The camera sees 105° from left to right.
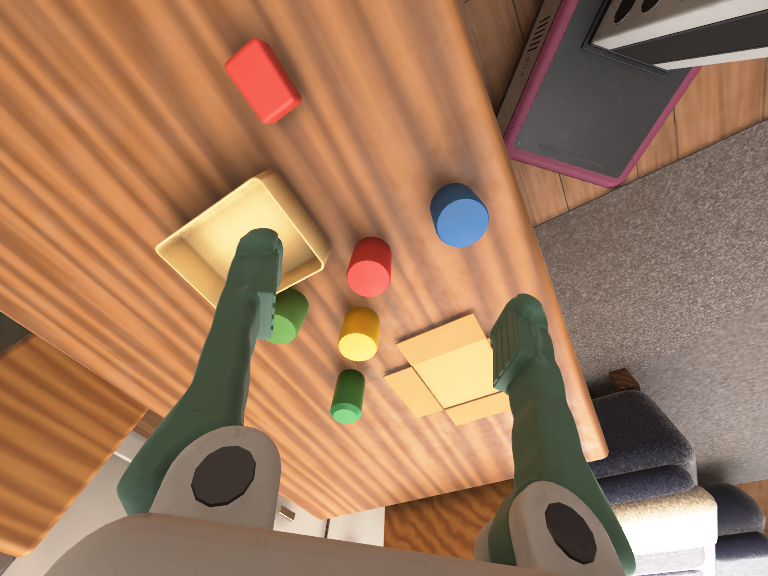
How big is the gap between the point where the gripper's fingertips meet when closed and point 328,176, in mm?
281

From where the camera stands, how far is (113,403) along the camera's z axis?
3.251 feet

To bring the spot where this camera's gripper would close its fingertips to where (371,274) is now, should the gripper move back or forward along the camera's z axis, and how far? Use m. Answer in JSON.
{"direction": "forward", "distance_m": 0.221}

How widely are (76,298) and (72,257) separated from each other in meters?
0.085

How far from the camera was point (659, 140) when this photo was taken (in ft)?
3.254

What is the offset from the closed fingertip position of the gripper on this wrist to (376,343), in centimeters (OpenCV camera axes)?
(-1.6, 8.2, 29.7)

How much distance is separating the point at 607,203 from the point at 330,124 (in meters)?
1.182

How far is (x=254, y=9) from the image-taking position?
287 mm

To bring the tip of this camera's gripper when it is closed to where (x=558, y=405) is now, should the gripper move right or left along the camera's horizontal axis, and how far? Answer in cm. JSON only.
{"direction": "right", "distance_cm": 4.7}

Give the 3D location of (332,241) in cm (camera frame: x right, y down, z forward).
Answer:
(-7.3, -6.6, 41.4)

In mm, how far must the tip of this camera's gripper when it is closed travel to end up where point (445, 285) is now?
322

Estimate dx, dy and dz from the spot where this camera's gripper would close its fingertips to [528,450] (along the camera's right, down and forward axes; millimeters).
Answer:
(35, 44, -55)

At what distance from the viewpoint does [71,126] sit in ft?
1.146

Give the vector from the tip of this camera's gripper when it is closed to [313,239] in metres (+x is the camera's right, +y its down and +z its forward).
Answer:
(-0.094, -0.062, 0.237)

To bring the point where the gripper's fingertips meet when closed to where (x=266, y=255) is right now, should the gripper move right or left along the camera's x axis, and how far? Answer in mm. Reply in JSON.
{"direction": "left", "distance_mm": 49}

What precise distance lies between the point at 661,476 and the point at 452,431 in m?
1.169

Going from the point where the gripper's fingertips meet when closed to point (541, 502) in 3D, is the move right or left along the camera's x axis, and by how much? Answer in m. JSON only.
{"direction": "right", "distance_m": 0.027}

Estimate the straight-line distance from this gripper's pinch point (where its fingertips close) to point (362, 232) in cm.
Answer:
28.2

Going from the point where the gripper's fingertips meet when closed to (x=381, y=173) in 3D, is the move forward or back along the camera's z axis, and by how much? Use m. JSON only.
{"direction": "forward", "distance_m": 0.227}

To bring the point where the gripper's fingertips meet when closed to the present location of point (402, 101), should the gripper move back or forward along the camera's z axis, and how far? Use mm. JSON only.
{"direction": "forward", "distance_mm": 187}
